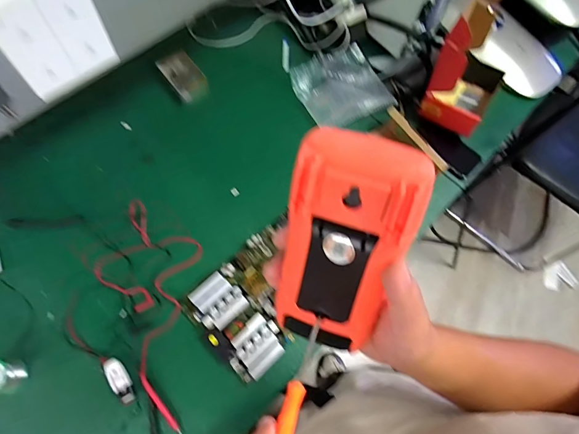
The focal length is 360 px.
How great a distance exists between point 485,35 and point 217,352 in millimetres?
913

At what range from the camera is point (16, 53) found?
1.009 feet

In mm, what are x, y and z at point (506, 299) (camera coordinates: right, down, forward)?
(941, 359, 1572)

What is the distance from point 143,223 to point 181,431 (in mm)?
385

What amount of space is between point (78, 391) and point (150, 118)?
22.29 inches

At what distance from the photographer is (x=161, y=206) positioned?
73.5cm

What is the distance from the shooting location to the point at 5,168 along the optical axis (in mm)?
766

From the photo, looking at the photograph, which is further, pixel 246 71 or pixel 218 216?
pixel 246 71

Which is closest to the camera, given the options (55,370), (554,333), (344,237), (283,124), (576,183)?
(344,237)

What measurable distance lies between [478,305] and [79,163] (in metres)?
1.56

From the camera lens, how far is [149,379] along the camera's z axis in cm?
63.0

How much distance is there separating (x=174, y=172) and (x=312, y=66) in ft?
1.39

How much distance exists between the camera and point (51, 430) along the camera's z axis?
0.60 m

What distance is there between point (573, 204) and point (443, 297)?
604 millimetres

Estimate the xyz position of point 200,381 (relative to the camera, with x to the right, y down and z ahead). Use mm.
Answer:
(-157, 291, 641)

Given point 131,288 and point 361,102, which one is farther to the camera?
point 361,102

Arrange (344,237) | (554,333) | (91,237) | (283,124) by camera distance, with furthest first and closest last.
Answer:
1. (554,333)
2. (283,124)
3. (91,237)
4. (344,237)

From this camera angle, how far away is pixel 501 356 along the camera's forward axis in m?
0.33

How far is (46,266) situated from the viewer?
68.6 cm

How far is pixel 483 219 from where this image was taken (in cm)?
162.0

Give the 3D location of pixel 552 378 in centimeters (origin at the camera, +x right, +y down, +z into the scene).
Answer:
(23.9, 14.7, 32.9)

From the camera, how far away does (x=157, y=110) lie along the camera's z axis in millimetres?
836

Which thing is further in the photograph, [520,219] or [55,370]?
[520,219]
